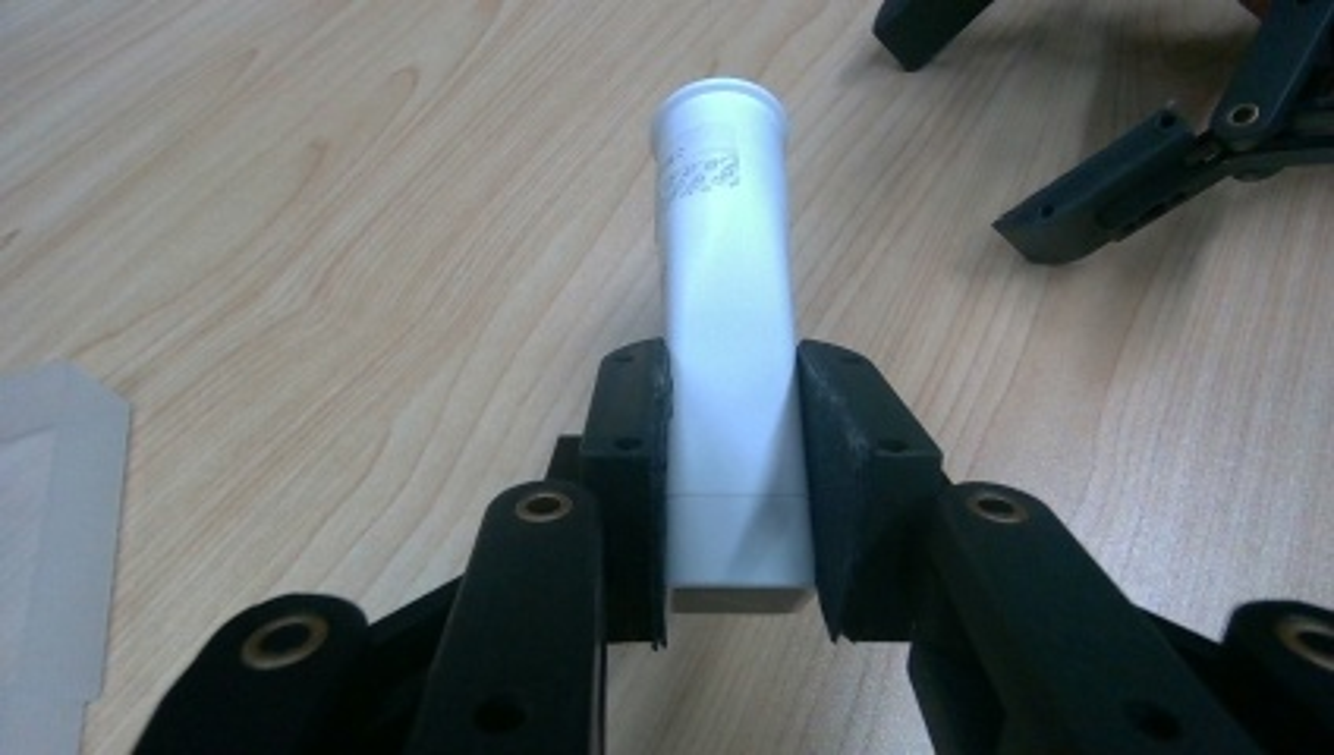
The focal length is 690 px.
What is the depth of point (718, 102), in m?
0.109
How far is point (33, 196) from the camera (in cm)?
21.7
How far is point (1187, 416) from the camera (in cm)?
14.7
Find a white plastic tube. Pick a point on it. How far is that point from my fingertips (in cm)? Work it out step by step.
Where the fingertips would meet: at (725, 423), depth ≈ 11.4 cm
White plastic tube: at (737, 520), depth ≈ 8.3 cm
Ahead = object depth − fingertip depth = 8.3 − 11.4 = -3.1 cm
Right of the fingertips ≈ -0.1 cm
Down from the fingertips ≈ 1.0 cm
Total distance = √(ahead² + right² + down²) = √((-3.1)² + (-0.1)² + 1.0²) = 3.3 cm
